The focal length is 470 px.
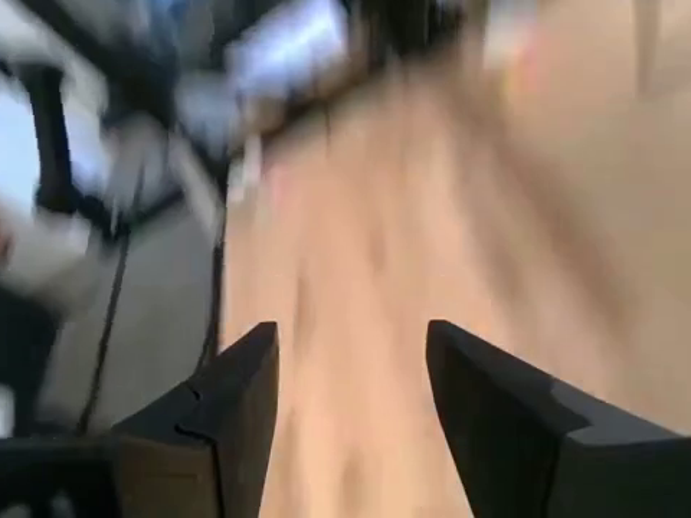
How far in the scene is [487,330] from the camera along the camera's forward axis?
0.39 m

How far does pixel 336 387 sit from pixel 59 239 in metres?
3.11

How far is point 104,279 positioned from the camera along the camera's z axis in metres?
2.57

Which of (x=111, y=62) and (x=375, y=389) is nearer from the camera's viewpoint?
(x=375, y=389)

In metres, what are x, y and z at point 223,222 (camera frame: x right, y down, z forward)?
(-0.178, -0.054, 0.674)

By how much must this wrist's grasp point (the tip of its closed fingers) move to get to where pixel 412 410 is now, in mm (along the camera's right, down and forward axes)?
(50, 105, 274)

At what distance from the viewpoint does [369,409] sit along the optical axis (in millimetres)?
403

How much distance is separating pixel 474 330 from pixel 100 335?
236.2 cm

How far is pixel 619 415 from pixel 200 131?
70.4 centimetres

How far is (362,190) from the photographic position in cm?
55.2

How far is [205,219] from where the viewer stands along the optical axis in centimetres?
70.7

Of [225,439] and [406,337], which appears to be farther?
[406,337]

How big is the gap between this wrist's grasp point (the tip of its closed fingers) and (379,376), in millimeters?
318

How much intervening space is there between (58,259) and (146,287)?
1125 mm

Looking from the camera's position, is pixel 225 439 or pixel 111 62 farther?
pixel 111 62

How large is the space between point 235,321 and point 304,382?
5.53 inches

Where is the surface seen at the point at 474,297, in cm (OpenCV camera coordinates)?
(11.0, 3.3, 40.8)

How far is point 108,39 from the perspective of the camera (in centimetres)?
55.9

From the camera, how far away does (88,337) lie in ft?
7.68

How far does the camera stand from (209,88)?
26.03 inches

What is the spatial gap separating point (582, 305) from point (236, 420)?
1.149ft

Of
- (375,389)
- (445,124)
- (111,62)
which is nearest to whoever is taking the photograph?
(375,389)

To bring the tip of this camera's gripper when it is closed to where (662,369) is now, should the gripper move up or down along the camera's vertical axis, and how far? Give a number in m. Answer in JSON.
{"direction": "down", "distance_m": 0.053}

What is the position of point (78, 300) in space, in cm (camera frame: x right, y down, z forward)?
(-155.7, 23.9, 261.6)

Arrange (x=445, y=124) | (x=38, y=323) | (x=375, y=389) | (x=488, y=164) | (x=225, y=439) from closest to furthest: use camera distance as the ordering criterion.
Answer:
(x=225, y=439), (x=375, y=389), (x=488, y=164), (x=445, y=124), (x=38, y=323)

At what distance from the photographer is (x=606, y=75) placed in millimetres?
456

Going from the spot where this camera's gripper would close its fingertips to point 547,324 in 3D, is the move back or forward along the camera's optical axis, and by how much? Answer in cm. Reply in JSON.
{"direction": "forward", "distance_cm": 25.6}
